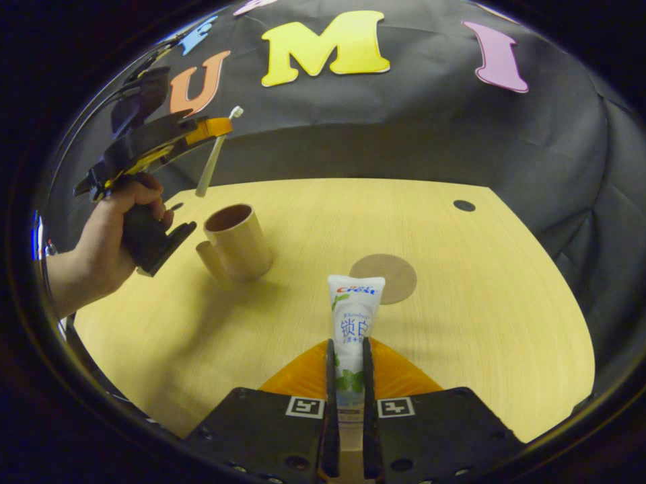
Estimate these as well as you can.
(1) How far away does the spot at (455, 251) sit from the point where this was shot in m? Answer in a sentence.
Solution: Judging by eye, the spot at (455, 251) is 0.296 m from the camera.
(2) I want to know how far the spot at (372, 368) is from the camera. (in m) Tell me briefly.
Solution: The spot at (372, 368) is at a depth of 0.093 m.
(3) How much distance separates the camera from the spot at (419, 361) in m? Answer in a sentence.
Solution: Judging by eye, the spot at (419, 361) is 0.175 m from the camera.
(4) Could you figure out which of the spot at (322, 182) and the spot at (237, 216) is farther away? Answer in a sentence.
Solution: Comparing the spot at (322, 182) with the spot at (237, 216), the object at greater depth is the spot at (322, 182).
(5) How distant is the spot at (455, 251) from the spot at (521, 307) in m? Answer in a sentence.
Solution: The actual distance between the spot at (521, 307) and the spot at (455, 251) is close to 0.152 m.
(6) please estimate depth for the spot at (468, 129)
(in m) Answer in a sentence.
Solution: From where the picture was taken, the spot at (468, 129) is about 0.374 m away.
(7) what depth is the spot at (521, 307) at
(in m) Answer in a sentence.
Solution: Judging by eye, the spot at (521, 307) is 0.187 m from the camera.
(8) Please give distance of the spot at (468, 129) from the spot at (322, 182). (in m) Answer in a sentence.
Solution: The estimated distance from the spot at (322, 182) to the spot at (468, 129) is 0.422 m.
